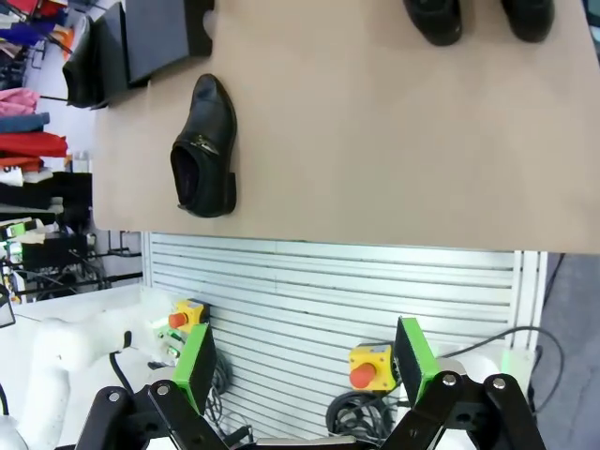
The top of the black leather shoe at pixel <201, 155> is 0.09 metres above the tabletop.
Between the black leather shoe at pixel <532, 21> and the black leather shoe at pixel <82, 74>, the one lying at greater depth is the black leather shoe at pixel <82, 74>.
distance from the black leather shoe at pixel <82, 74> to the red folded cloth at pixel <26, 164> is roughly 1.25 metres
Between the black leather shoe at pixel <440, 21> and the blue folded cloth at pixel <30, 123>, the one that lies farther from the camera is the blue folded cloth.
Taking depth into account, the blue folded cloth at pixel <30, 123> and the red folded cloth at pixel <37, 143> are 0.13 metres apart.
